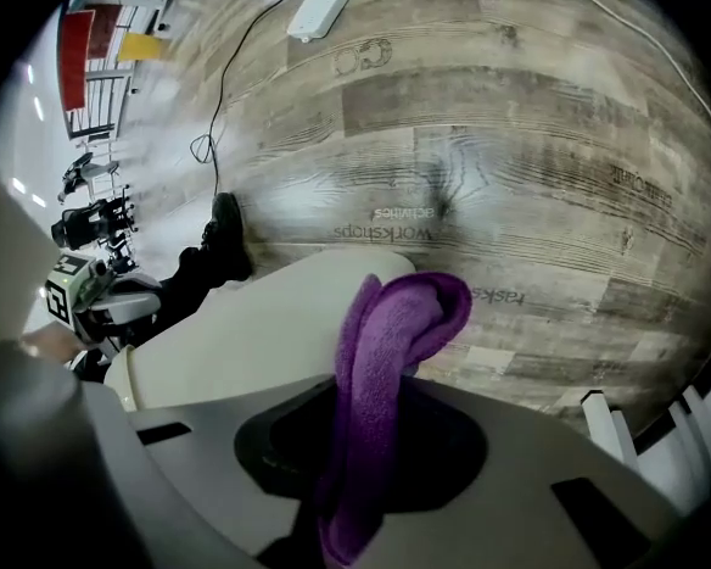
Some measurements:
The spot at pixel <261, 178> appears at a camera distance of 15.3in.
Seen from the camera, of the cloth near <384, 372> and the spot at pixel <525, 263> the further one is the spot at pixel <525, 263>.
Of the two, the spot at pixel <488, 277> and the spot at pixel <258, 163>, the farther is the spot at pixel <258, 163>.
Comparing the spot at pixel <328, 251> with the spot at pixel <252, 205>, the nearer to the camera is the spot at pixel <328, 251>.
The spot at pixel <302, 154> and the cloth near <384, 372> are 15.9in apart.
